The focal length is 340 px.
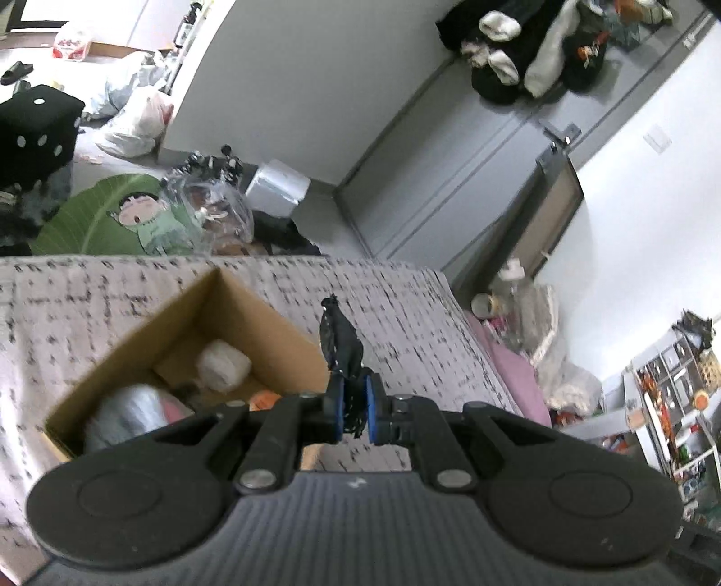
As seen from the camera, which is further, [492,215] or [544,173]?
[492,215]

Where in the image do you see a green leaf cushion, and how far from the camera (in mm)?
[113, 217], 803 mm

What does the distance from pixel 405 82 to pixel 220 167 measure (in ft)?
2.861

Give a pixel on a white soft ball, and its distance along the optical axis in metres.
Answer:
(223, 365), 0.282 metres

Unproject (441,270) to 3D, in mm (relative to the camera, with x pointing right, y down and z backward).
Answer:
(337, -121, -1287)

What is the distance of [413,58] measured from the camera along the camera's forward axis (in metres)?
1.133

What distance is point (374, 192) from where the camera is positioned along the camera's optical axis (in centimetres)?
152.0

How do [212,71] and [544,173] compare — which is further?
[212,71]

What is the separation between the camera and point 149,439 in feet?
0.212

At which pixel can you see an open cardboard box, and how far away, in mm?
(271, 320), 283 mm

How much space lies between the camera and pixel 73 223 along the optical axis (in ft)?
2.273

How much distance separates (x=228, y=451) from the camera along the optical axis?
0.071 m

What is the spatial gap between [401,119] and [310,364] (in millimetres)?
1449

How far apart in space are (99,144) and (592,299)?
1.813 meters

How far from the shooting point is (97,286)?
0.263 m

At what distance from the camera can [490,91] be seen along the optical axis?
99.5cm

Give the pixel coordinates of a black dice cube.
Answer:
[36,126]

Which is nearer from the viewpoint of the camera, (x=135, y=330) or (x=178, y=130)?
(x=135, y=330)

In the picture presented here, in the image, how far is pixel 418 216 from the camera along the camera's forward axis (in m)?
1.355

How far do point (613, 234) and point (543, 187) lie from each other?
0.404 m

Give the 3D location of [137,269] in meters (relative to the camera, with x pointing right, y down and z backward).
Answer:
(-0.234, -0.033, -0.303)
